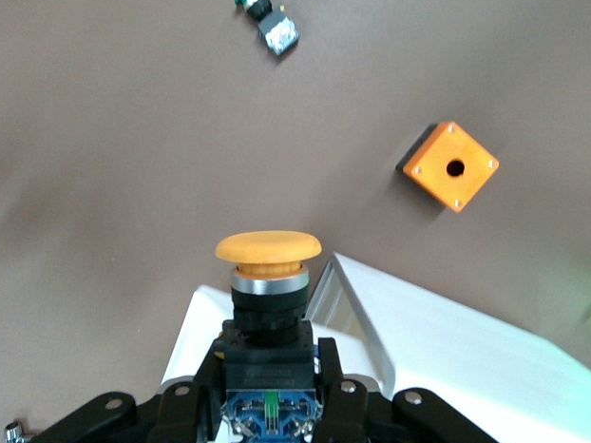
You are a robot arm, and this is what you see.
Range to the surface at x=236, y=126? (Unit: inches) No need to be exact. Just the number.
18
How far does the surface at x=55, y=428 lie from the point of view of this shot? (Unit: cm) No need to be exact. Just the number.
10
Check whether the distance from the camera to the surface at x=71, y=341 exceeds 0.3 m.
yes
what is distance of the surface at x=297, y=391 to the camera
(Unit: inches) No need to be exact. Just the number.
5
